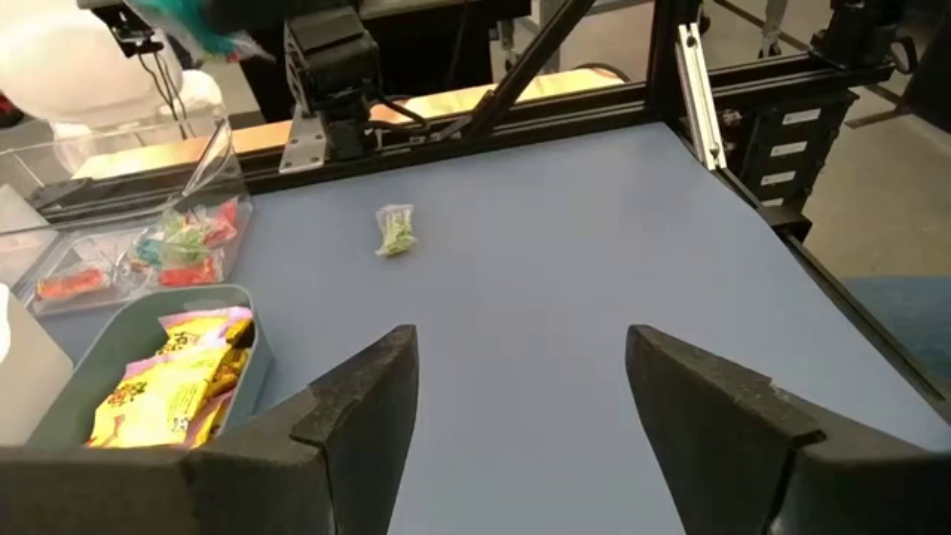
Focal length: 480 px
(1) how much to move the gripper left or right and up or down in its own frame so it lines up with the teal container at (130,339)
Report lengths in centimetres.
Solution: Left by 26.2 cm; down by 10.7 cm.
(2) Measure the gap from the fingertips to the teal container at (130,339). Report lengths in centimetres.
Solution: Approx. 35.1 cm.
